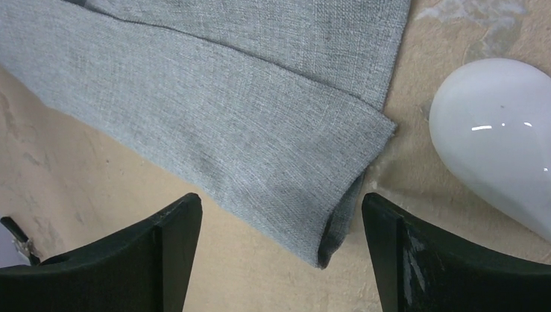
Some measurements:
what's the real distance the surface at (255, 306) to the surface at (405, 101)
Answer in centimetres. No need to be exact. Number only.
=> 20
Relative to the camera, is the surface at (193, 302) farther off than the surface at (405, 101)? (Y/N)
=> Y
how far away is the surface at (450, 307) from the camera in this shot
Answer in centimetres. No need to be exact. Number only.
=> 7
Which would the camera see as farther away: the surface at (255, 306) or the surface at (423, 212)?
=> surface at (255, 306)
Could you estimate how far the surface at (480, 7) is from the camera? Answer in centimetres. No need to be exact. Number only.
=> 11
